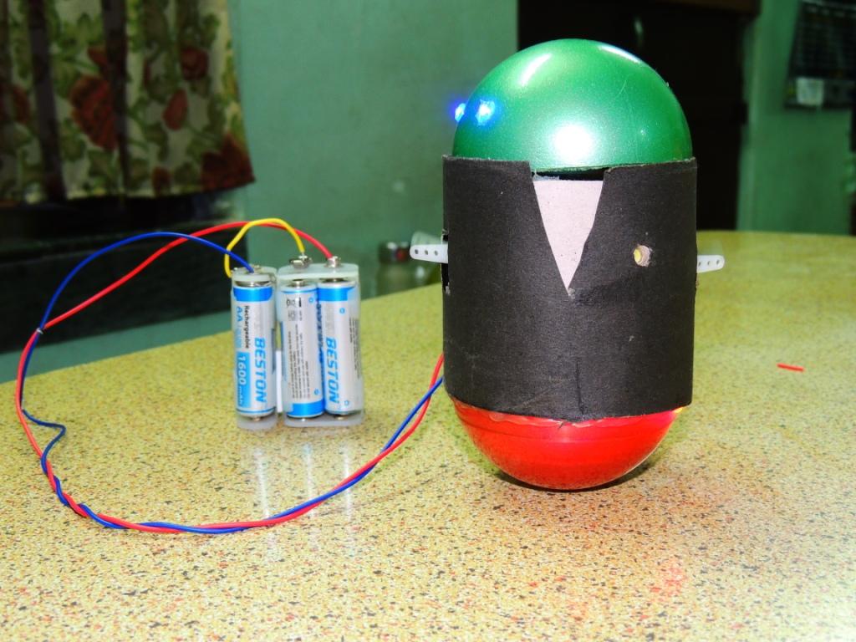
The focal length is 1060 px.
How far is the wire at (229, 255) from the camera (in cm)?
35.3
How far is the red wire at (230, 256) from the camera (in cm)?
35.3
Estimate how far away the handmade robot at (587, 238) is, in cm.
32.4
